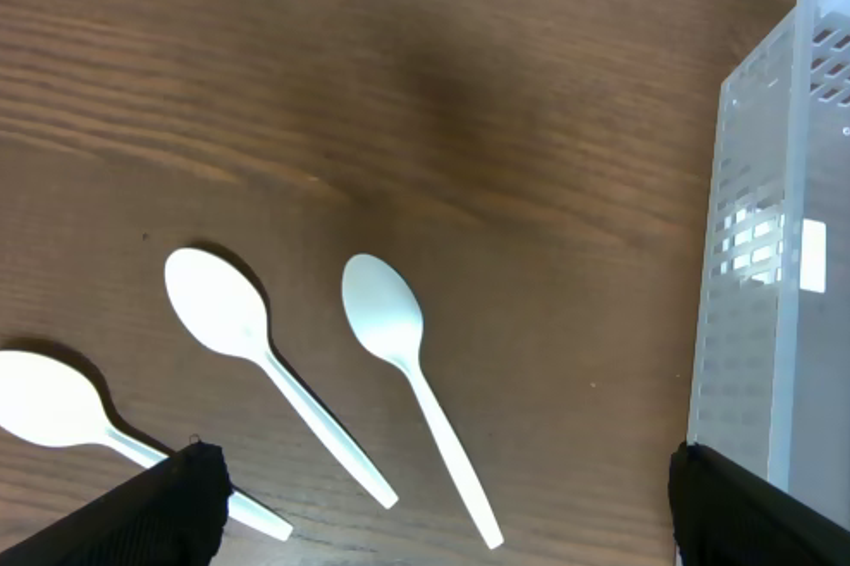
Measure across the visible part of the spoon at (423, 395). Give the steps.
Real size ≈ 17.1 cm
Edges: (354, 256), (498, 544)
Apparent size = √((498 − 354)² + (544 − 256)²) = 322 px
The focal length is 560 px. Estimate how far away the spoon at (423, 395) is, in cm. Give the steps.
Distance from the camera = focal length × real size ÷ apparent size = 560 × 17.1 ÷ 322 = 29.7 cm
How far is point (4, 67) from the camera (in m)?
0.305
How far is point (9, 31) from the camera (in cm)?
30.9
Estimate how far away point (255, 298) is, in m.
0.292
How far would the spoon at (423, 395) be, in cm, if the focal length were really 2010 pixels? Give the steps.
Distance from the camera = focal length × real size ÷ apparent size = 2010 × 17.1 ÷ 322 = 106.7 cm
